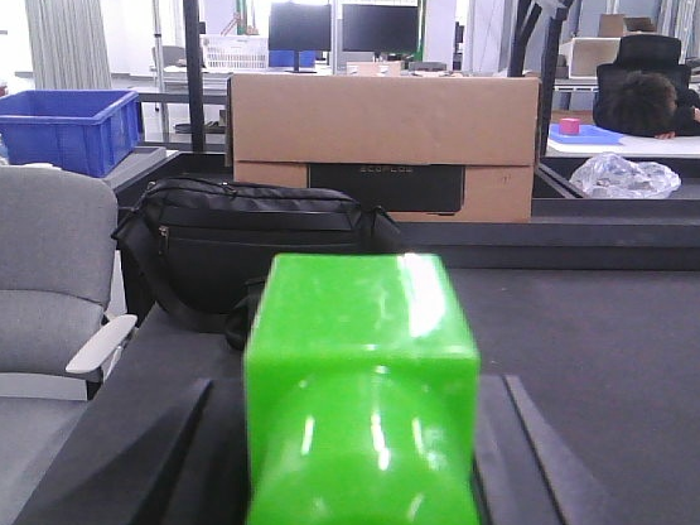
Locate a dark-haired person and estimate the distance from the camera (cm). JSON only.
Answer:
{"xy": [651, 104], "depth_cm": 223.5}

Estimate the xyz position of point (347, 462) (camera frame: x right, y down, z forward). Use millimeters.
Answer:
(0, 23, 74)

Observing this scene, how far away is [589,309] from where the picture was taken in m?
0.841

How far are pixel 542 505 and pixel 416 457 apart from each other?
19 mm

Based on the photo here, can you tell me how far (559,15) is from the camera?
1.553 m

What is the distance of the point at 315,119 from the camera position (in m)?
0.905

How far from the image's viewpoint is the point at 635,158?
1.971 meters

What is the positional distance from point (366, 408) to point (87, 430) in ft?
1.900

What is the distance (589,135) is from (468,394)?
232.6 centimetres

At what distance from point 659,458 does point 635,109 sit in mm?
2000

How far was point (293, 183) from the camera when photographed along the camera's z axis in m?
0.930

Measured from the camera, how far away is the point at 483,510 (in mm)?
108

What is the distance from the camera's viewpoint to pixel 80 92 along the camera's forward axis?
1698 millimetres

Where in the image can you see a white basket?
(236, 52)

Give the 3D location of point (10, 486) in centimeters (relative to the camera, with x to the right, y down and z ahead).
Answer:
(-54.8, 36.2, 102.5)

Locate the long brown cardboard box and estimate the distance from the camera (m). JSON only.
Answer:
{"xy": [386, 143], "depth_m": 0.918}

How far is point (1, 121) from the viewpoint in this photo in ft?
4.458

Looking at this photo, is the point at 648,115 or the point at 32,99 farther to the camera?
the point at 648,115

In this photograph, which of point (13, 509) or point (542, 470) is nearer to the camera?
point (542, 470)

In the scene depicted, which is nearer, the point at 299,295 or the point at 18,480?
the point at 299,295
